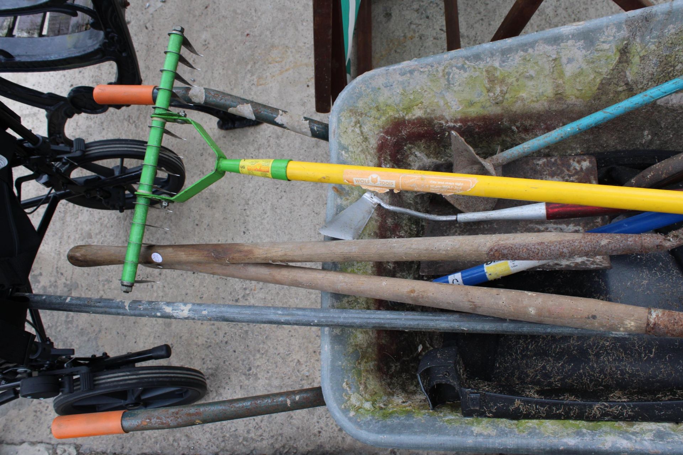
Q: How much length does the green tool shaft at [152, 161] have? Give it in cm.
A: 39.9 cm
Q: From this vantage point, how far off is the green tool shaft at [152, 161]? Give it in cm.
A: 91.0 cm
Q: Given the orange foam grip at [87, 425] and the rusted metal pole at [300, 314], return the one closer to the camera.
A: The rusted metal pole
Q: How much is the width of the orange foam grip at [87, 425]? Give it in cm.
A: 3.6 cm
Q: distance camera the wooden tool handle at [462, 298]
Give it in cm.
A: 74.9 cm
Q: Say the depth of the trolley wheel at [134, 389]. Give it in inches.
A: 45.1 in
